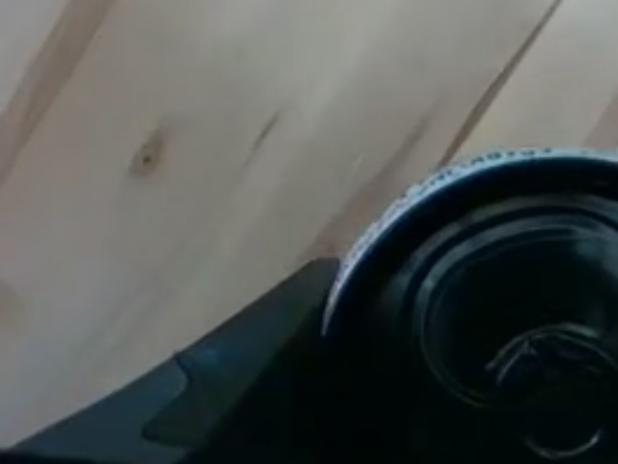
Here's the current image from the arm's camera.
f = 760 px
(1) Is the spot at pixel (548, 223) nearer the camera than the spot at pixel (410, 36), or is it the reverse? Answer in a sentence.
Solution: Checking the spot at pixel (548, 223) against the spot at pixel (410, 36), the one with less depth is the spot at pixel (548, 223).
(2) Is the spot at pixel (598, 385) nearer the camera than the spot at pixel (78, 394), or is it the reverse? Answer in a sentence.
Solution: Checking the spot at pixel (598, 385) against the spot at pixel (78, 394), the one with less depth is the spot at pixel (598, 385).
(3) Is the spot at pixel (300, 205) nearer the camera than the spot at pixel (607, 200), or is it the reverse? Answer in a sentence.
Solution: Checking the spot at pixel (300, 205) against the spot at pixel (607, 200), the one with less depth is the spot at pixel (607, 200).
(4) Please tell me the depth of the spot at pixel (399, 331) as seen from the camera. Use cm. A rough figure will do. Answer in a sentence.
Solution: The scene depth at the spot at pixel (399, 331) is 9 cm.
